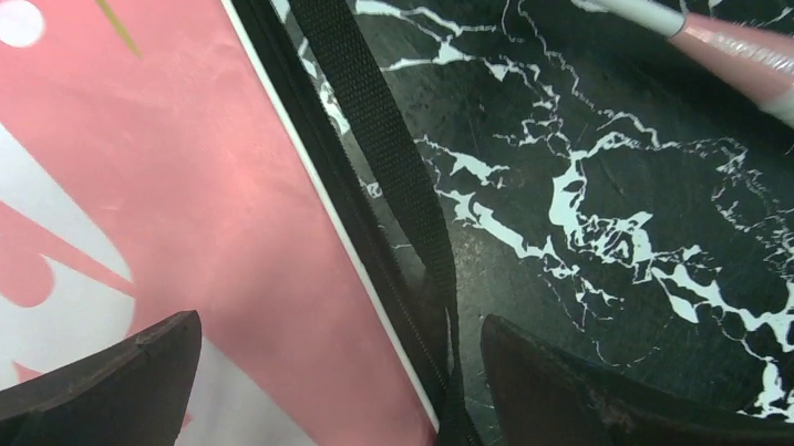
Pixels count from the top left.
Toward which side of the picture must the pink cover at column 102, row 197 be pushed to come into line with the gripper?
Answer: right
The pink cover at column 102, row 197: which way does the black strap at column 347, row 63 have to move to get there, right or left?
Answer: left
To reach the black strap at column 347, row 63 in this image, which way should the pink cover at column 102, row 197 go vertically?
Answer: up
